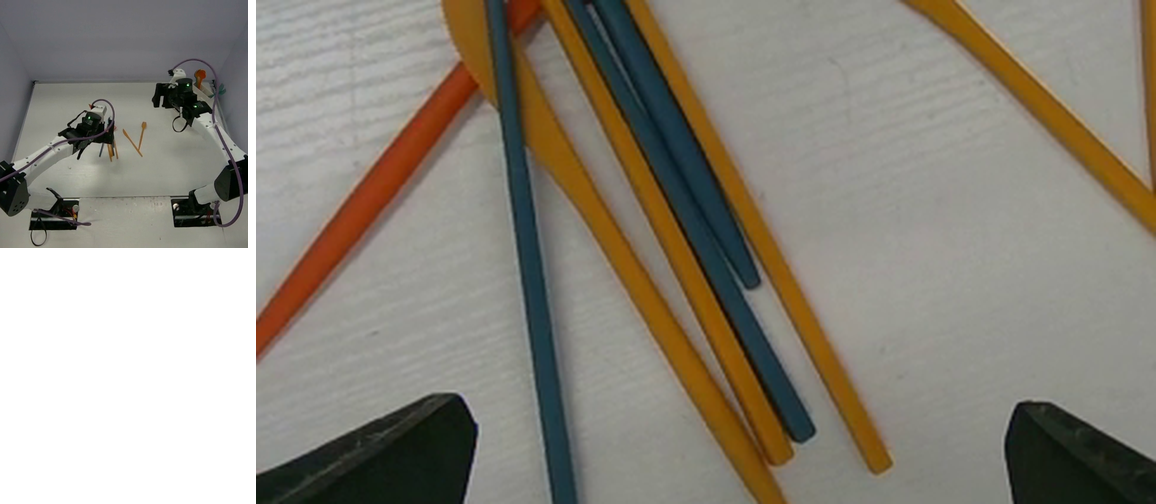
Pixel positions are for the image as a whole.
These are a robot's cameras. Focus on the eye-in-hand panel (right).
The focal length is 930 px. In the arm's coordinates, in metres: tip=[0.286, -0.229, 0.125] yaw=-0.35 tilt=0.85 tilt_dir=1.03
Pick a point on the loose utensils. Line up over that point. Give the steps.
Loose utensils: at (646, 183)
Going straight down, the gripper lands at: (669, 353)
Offset right in the image ≈ -0.006 m
Offset up in the image ≈ 0.046 m
Image right, in the arm's axes = (cos(yaw), sin(yaw)) = (cos(-0.35), sin(-0.35)) = (0.939, -0.343)
Image up, in the arm's axes = (-sin(yaw), cos(yaw)) = (0.343, 0.939)
Move = offset right × image right + offset up × image up = -0.006 × (0.939, -0.343) + 0.046 × (0.343, 0.939) = (0.010, 0.045) m
New position = tip + move = (0.286, -0.229) + (0.010, 0.045) = (0.296, -0.184) m
Length of the move = √(0.010² + 0.045²) = 0.046 m
Lined up before the move (within 0.02 m)? 0.046 ≥ 0.02, so no
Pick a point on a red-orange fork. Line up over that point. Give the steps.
Red-orange fork: at (358, 205)
Going straight down, the gripper lands at: (669, 353)
Offset right in the image ≈ -0.079 m
Offset up in the image ≈ 0.039 m
Image right, in the arm's axes = (cos(yaw), sin(yaw)) = (cos(-0.35), sin(-0.35)) = (0.939, -0.343)
Image up, in the arm's axes = (-sin(yaw), cos(yaw)) = (0.343, 0.939)
Move = offset right × image right + offset up × image up = -0.079 × (0.939, -0.343) + 0.039 × (0.343, 0.939) = (-0.061, 0.064) m
New position = tip + move = (0.286, -0.229) + (-0.061, 0.064) = (0.225, -0.165) m
Length of the move = √((-0.061)² + 0.064²) = 0.088 m
Lined up before the move (within 0.02 m)? 0.088 ≥ 0.02, so no
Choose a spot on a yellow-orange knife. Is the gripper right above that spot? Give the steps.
Yellow-orange knife: at (1066, 124)
Going straight down, the gripper lands at: (669, 353)
Offset right in the image ≈ 0.113 m
Offset up in the image ≈ 0.066 m
Image right, in the arm's axes = (cos(yaw), sin(yaw)) = (cos(-0.35), sin(-0.35)) = (0.939, -0.343)
Image up, in the arm's axes = (-sin(yaw), cos(yaw)) = (0.343, 0.939)
Move = offset right × image right + offset up × image up = 0.113 × (0.939, -0.343) + 0.066 × (0.343, 0.939) = (0.129, 0.023) m
New position = tip + move = (0.286, -0.229) + (0.129, 0.023) = (0.415, -0.206) m
Length of the move = √(0.129² + 0.023²) = 0.131 m
Lined up (within 0.02 m)? 0.131 ≥ 0.02, so no
